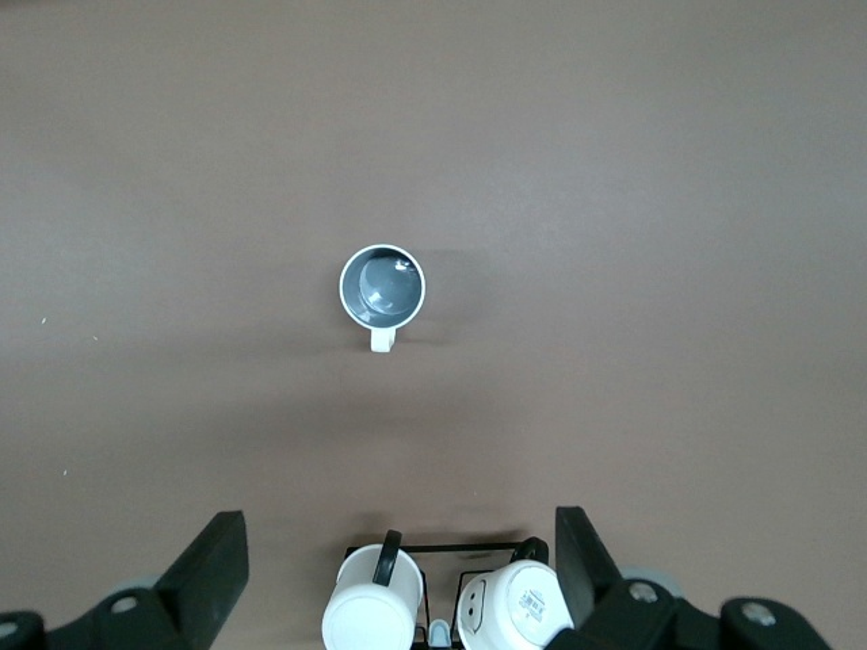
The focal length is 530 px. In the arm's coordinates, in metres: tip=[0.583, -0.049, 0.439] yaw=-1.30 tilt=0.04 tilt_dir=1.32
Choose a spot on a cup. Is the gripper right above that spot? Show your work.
Cup: pixel (381, 278)
Where the gripper would land: (438, 341)
Offset right in the picture ≈ -0.063 m
Offset up in the picture ≈ 0.075 m
Picture right, in the arm's axes = (cos(yaw), sin(yaw)) = (cos(-1.30), sin(-1.30)) = (0.267, -0.964)
Picture up, in the arm's axes = (-sin(yaw), cos(yaw)) = (0.964, 0.267)
Move = offset right × picture right + offset up × picture up = -0.063 × (0.267, -0.964) + 0.075 × (0.964, 0.267) = (0.055, 0.081) m
Goal = tip + move = (0.583, -0.049) + (0.055, 0.081) = (0.638, 0.032) m
Length of the move = √(0.055² + 0.081²) = 0.098 m
Lined up (within 0.02 m)? 0.098 ≥ 0.02, so no
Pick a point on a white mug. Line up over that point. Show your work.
White mug: pixel (510, 605)
Where the gripper would land: (438, 341)
Offset right in the picture ≈ 0.066 m
Offset up in the picture ≈ -0.222 m
Picture right, in the arm's axes = (cos(yaw), sin(yaw)) = (cos(-1.30), sin(-1.30)) = (0.267, -0.964)
Picture up, in the arm's axes = (-sin(yaw), cos(yaw)) = (0.964, 0.267)
Move = offset right × picture right + offset up × picture up = 0.066 × (0.267, -0.964) + (-0.222) × (0.964, 0.267) = (-0.196, -0.123) m
Goal = tip + move = (0.583, -0.049) + (-0.196, -0.123) = (0.387, -0.172) m
Length of the move = √((-0.196)² + (-0.123)²) = 0.231 m
Lined up before the move (within 0.02 m)? 0.231 ≥ 0.02, so no
